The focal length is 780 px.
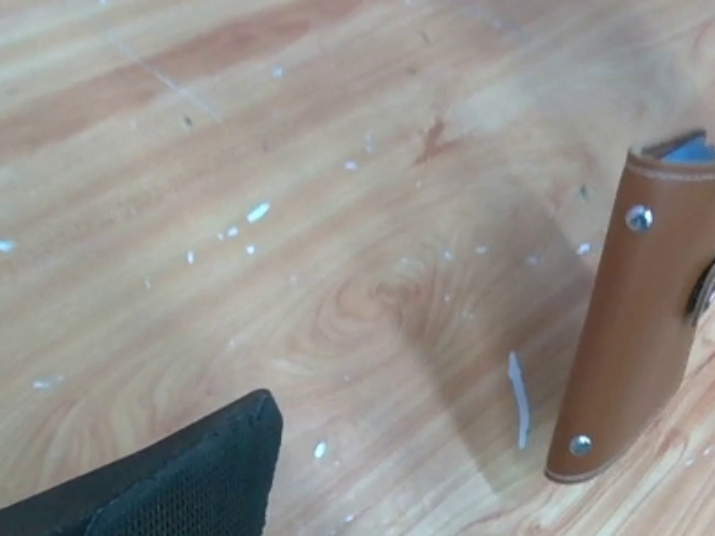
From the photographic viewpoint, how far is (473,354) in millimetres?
265

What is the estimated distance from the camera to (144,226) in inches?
9.69

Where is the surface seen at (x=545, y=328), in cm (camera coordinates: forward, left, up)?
(27.8, -6.9, -2.2)

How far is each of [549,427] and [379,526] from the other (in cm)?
7.2

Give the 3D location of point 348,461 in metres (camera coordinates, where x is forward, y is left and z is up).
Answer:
(0.237, 0.002, -0.059)

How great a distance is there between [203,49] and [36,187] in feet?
0.238

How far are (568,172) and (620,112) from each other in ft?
0.160

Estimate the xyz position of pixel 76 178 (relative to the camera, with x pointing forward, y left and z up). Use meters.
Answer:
(0.245, 0.079, 0.025)

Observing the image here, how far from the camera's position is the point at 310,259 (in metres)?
0.259

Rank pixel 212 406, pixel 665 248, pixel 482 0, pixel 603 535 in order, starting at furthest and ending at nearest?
1. pixel 482 0
2. pixel 603 535
3. pixel 212 406
4. pixel 665 248

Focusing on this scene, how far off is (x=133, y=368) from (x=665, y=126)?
0.248 meters

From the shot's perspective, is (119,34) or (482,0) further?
(482,0)

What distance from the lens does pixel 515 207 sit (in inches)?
11.58

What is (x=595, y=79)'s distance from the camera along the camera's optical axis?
33.5 cm

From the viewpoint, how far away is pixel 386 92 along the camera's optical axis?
0.295 metres

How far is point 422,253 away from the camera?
27.3 centimetres

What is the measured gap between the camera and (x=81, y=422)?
8.67 inches

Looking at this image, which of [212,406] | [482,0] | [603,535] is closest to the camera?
[212,406]

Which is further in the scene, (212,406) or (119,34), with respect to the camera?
(119,34)

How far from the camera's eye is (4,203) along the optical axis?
0.236m

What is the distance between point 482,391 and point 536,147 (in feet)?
0.352

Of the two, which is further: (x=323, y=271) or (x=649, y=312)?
(x=323, y=271)

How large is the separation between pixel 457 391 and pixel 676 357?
0.073 m
